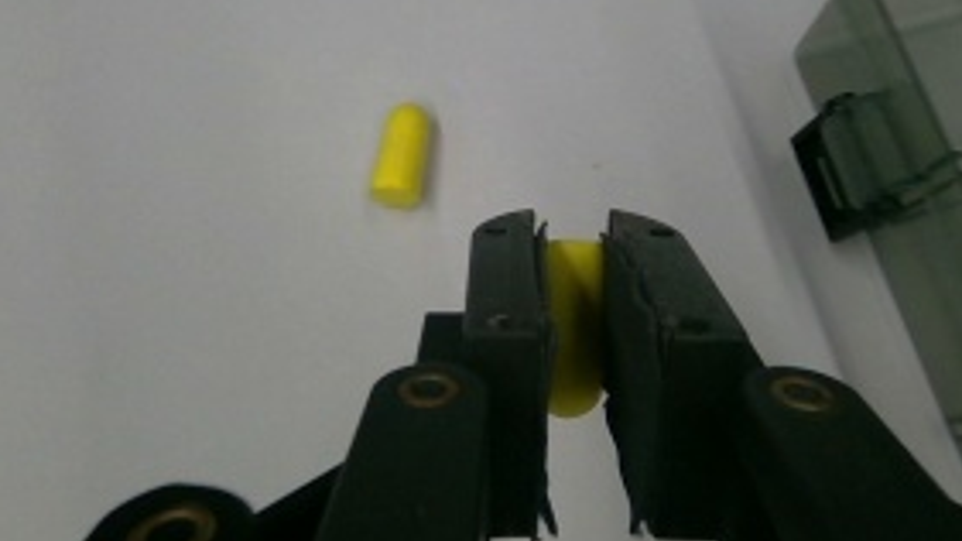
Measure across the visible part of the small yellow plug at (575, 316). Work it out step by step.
Actual span: about 2.1 cm
Opposite edges: (575, 241), (575, 416)
Apparent span = 416 - 241 = 175 px
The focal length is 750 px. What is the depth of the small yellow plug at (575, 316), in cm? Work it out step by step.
Distance from the camera = focal length * actual span / apparent span = 750 * 2.1 / 175 = 9.0 cm
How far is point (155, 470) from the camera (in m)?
0.168
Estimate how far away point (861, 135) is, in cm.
15.2
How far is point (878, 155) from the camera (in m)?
0.149
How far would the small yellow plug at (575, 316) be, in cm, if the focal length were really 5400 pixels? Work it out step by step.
Distance from the camera = focal length * actual span / apparent span = 5400 * 2.1 / 175 = 64.8 cm
